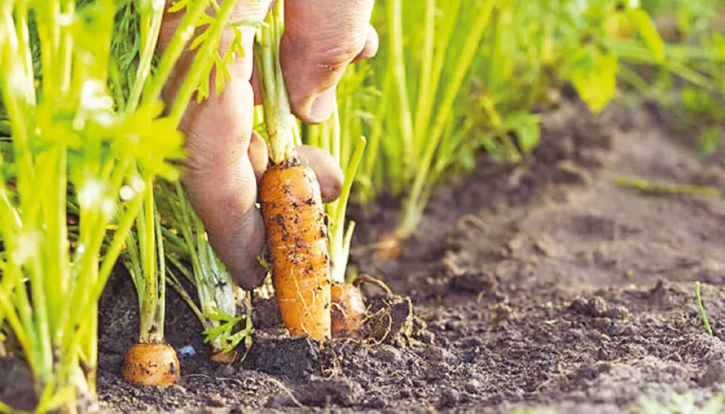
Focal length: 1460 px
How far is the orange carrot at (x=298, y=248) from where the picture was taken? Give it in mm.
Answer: 709 mm.
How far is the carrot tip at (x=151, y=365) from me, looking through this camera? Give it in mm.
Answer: 680 mm.
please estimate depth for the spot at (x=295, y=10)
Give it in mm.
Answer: 676 mm.
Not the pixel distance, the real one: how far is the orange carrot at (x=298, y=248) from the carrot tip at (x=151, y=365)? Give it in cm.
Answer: 9.1 cm.
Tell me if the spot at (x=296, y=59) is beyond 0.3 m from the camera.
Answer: Yep.
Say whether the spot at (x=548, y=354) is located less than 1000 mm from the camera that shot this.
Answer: Yep.
